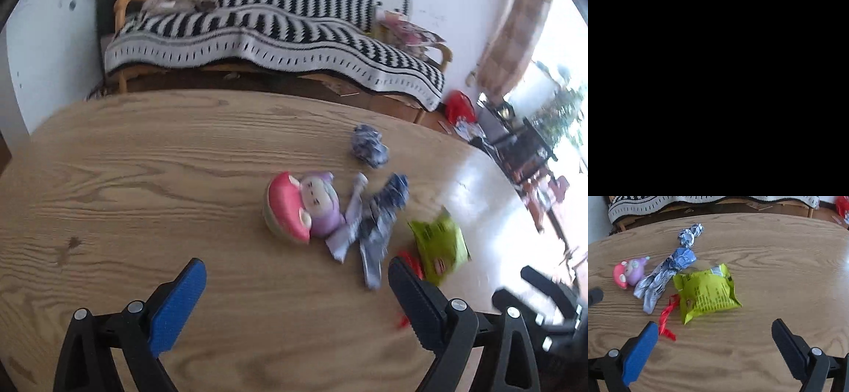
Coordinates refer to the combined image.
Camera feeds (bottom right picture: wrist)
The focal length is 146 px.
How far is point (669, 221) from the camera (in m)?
0.41
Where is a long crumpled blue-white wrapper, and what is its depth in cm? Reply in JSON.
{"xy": [665, 276], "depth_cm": 23.5}
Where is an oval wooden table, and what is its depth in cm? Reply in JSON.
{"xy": [786, 281], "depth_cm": 23.1}
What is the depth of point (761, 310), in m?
0.20
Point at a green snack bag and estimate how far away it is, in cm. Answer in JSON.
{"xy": [707, 290], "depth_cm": 19.0}
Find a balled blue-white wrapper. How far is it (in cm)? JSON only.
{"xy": [691, 234], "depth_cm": 28.6}
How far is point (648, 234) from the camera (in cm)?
38.1
